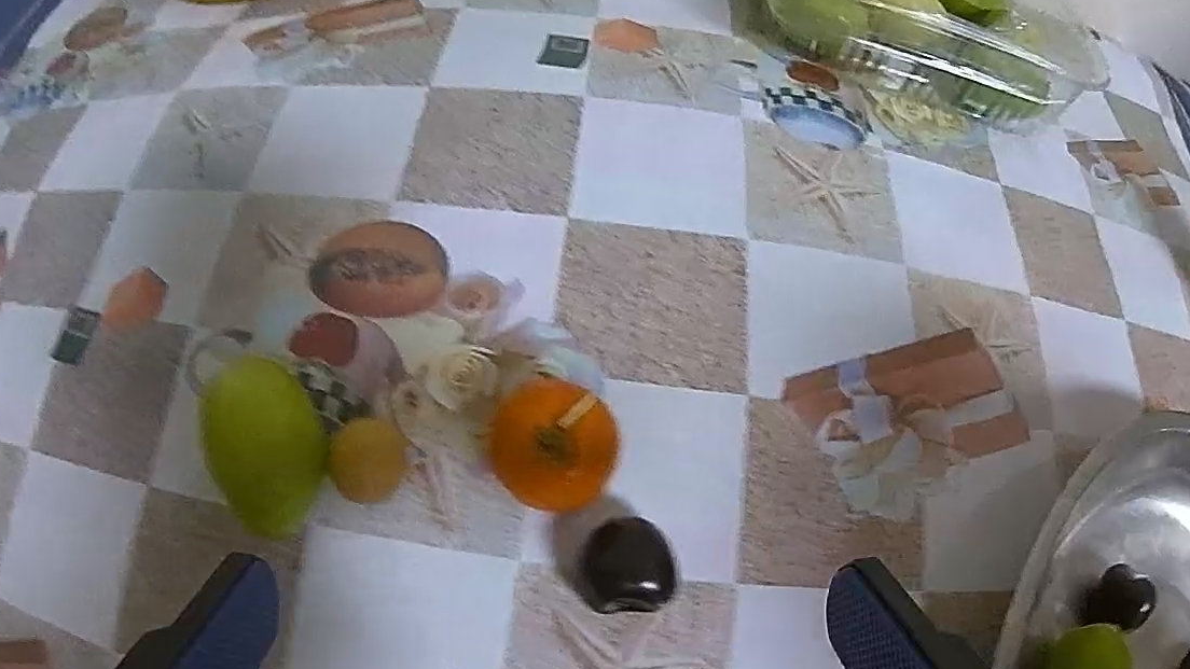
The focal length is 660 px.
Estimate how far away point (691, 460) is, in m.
0.202
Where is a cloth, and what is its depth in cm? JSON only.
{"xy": [411, 612], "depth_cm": 18.5}
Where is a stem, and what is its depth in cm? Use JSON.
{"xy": [579, 410], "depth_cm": 17.7}
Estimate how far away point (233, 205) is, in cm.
24.3
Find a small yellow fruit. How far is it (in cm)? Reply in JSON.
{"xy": [369, 460], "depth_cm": 18.4}
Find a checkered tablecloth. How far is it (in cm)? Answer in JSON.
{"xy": [645, 167], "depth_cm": 24.6}
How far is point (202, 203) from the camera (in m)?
0.244
